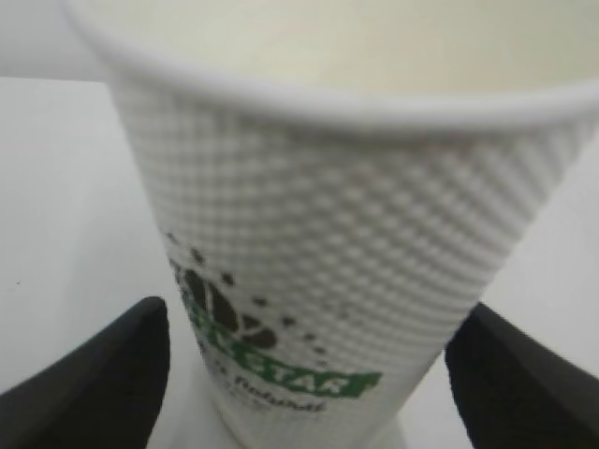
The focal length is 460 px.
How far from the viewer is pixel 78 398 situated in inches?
2.78

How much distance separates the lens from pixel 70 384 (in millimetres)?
73

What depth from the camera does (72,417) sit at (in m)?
0.07

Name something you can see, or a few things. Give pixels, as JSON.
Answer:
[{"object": "cup", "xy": [318, 263]}]

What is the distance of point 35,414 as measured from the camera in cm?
6.6

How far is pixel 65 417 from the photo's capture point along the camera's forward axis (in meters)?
0.07

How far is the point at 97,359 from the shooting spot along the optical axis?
0.08 meters

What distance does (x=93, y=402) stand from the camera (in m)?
0.07
